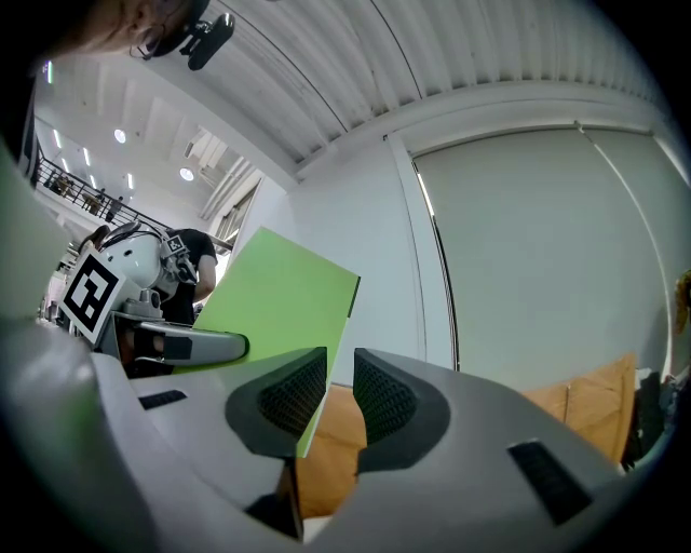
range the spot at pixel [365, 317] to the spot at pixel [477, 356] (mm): 527
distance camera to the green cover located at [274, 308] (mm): 172
